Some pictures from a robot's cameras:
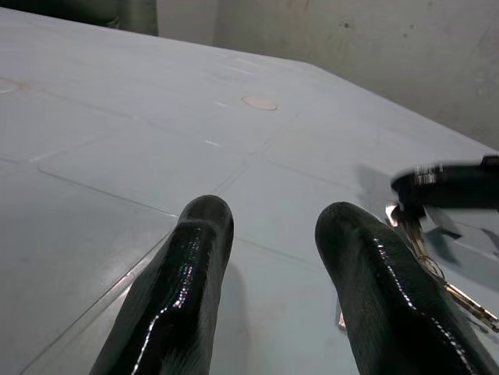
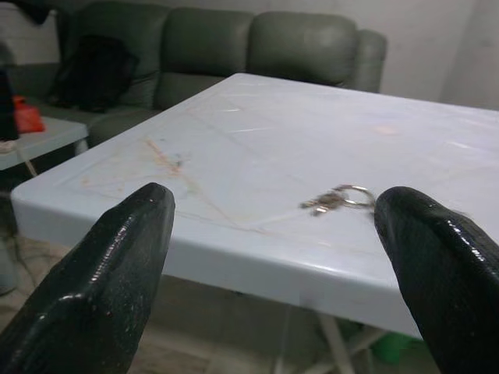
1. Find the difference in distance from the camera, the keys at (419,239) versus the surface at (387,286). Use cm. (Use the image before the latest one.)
15.6
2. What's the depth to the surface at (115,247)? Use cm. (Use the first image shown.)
15.4
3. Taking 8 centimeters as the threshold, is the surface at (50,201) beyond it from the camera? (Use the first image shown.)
Yes.
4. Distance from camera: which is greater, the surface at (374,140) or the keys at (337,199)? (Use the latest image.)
surface at (374,140)
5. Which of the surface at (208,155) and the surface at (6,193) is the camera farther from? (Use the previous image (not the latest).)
surface at (208,155)
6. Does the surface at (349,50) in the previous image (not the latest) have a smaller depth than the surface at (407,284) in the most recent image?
No.
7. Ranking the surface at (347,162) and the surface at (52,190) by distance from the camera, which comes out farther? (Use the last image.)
surface at (347,162)
